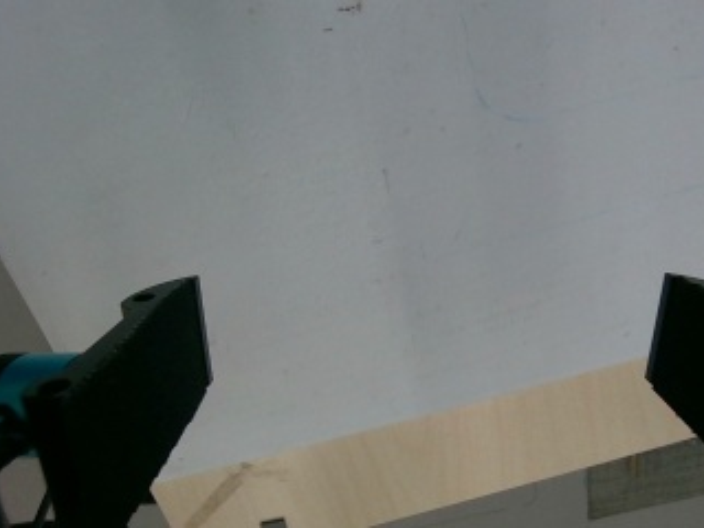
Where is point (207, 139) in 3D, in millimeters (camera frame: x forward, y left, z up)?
(279, 83, 72)

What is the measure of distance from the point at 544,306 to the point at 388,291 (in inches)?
4.47

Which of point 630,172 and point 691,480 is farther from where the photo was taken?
point 691,480

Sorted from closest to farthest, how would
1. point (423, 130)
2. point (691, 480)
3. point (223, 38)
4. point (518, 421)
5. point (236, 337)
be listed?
1. point (223, 38)
2. point (423, 130)
3. point (236, 337)
4. point (518, 421)
5. point (691, 480)

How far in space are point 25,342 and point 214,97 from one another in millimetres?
1066

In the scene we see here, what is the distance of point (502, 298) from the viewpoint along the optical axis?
0.33 metres

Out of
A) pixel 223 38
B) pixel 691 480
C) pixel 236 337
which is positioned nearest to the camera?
pixel 223 38

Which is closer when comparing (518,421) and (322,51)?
(322,51)

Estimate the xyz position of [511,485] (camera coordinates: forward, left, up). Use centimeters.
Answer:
(41.3, -14.1, -19.5)

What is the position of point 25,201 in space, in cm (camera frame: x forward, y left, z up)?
(28.5, 18.9, 3.6)

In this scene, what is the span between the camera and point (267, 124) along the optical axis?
0.913 feet

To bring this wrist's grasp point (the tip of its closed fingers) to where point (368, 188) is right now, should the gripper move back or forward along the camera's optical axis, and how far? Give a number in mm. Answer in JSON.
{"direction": "forward", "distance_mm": 183}

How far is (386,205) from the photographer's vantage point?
0.30m

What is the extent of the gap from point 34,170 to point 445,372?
290 millimetres

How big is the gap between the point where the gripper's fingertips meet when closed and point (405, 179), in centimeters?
19.3

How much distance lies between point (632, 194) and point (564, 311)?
9.1 centimetres

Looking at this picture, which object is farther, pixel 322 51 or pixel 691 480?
pixel 691 480

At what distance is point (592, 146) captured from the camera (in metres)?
0.29

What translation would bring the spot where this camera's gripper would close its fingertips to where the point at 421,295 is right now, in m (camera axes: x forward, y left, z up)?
(0.211, -0.033, -0.015)

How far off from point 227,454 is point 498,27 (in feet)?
1.11

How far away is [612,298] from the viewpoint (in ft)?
1.10

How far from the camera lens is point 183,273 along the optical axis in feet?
1.00

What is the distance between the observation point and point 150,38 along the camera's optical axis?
0.26 m

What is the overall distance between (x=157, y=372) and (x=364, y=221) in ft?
0.75

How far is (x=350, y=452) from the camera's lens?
385 millimetres

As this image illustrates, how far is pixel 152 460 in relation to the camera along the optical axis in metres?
0.08

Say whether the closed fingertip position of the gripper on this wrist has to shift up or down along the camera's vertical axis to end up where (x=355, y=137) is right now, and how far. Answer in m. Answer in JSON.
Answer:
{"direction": "up", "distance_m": 0.081}
